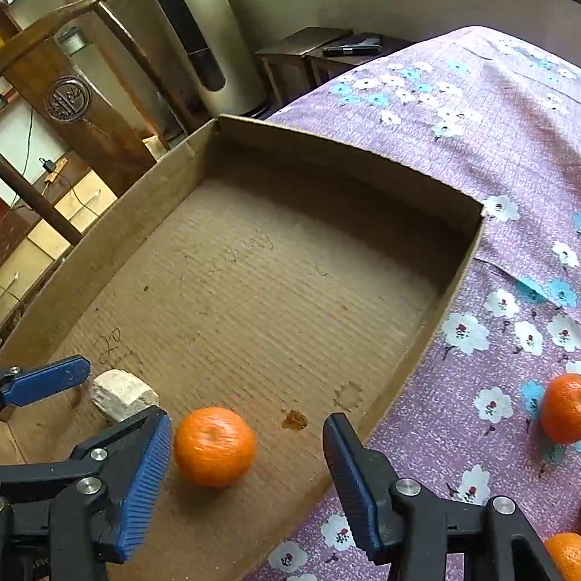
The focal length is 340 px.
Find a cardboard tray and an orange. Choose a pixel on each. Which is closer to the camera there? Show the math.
Cardboard tray: at (277, 275), depth ≈ 19.8 cm
Orange: at (215, 447), depth ≈ 13.9 cm
Compare the depths: 13.9 < 19.8
Answer: orange
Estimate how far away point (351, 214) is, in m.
0.20
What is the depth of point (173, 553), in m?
0.15
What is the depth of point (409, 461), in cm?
13.9
